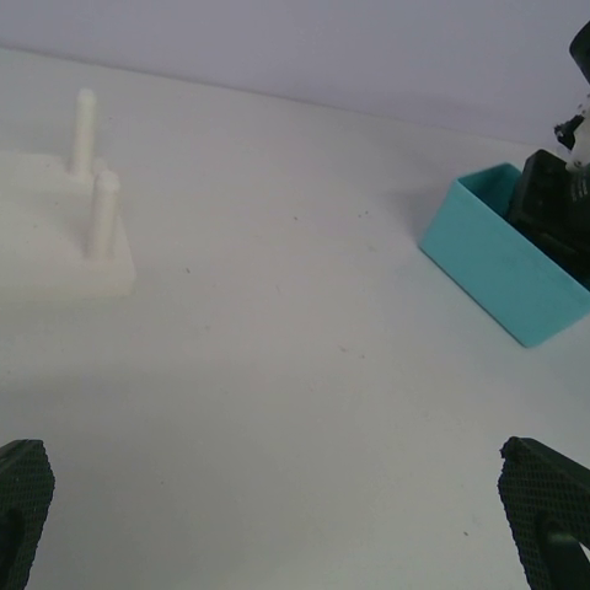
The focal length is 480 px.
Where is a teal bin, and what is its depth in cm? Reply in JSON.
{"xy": [519, 285], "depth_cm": 37.5}
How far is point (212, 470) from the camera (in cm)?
24.0
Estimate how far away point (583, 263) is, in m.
0.357
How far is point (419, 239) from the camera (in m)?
0.442
